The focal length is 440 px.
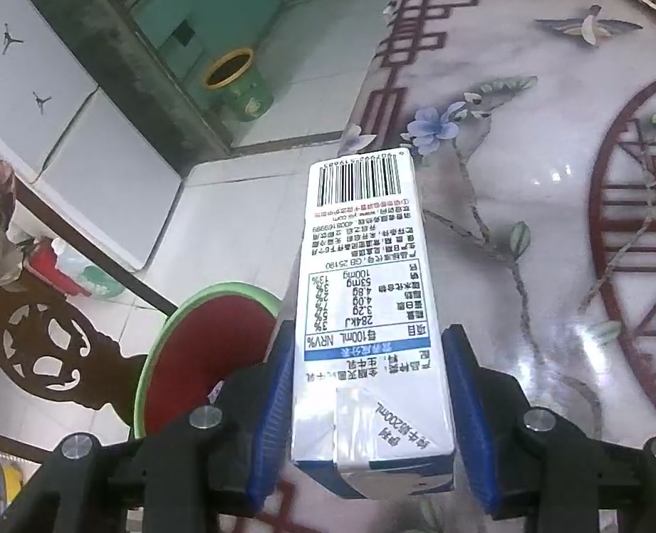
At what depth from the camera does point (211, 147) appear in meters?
1.834

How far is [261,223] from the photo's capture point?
5.054ft

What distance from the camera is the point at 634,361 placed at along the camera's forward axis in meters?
0.226

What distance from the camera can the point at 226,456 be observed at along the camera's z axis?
0.246 ft

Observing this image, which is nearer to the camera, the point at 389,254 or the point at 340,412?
the point at 340,412

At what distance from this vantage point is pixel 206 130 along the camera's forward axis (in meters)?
1.753

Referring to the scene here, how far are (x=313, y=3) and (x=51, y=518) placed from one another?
2.868 meters

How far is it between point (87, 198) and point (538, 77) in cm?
153.7

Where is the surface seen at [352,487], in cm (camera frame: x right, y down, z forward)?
(0.5, 5.8, 10.5)

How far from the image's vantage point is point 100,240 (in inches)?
60.14

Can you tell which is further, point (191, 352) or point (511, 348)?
point (191, 352)

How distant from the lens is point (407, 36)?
49.3 centimetres

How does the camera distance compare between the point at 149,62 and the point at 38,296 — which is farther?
the point at 149,62

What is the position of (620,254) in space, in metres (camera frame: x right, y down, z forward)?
(0.207, -0.005, 0.262)

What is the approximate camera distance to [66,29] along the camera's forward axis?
4.078 feet

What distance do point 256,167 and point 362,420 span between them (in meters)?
1.709

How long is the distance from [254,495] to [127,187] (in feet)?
5.790

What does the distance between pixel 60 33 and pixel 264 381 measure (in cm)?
173.4

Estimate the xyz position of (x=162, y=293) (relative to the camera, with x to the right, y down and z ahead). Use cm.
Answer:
(-63.2, 10.9, 159.3)

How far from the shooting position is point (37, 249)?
61.96 inches

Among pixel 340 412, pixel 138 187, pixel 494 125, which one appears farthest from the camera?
pixel 138 187

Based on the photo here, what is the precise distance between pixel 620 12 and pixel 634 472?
1.800 feet

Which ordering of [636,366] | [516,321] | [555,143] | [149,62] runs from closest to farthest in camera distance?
[636,366] < [516,321] < [555,143] < [149,62]
